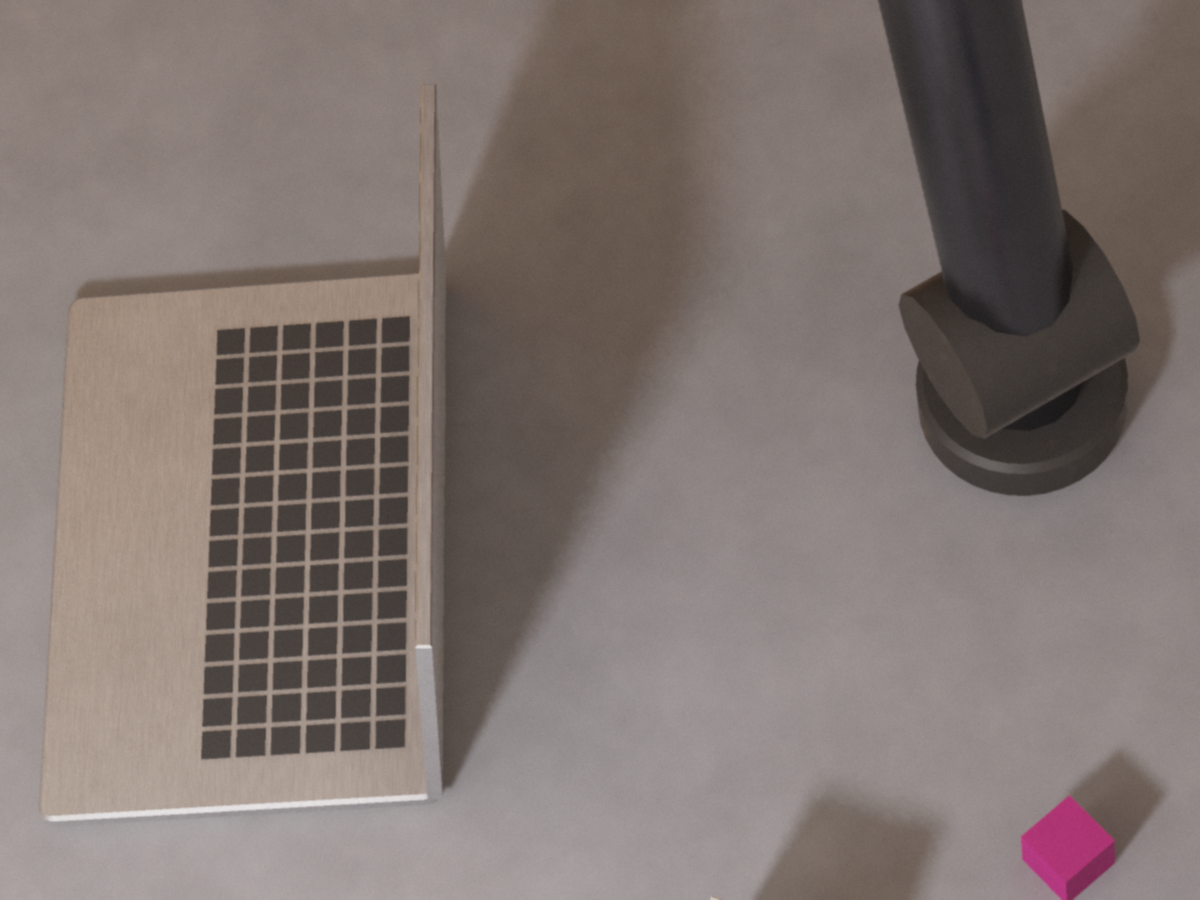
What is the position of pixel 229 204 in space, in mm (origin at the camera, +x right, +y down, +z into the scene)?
(-216, -143, 2178)

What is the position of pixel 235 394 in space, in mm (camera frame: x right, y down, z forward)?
(-205, -31, 2105)

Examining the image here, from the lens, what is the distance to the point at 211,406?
2.10 m

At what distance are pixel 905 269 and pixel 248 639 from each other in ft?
1.39

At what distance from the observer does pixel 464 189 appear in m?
2.16

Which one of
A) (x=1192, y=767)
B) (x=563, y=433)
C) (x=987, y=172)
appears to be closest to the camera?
(x=987, y=172)

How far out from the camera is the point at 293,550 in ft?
6.74

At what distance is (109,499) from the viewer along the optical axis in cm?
208.6

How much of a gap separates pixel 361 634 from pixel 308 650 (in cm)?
3.0

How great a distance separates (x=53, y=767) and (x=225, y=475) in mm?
192

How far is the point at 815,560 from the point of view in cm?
202.8

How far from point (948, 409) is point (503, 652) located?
275 mm

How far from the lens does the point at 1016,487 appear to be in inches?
79.42

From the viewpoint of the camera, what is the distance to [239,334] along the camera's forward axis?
2.12 meters

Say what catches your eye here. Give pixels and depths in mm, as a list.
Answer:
- laptop (252, 546): 2060 mm

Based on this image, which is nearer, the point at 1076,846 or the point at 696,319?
the point at 1076,846

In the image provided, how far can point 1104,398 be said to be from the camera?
2011 mm

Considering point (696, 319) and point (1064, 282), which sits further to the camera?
point (696, 319)
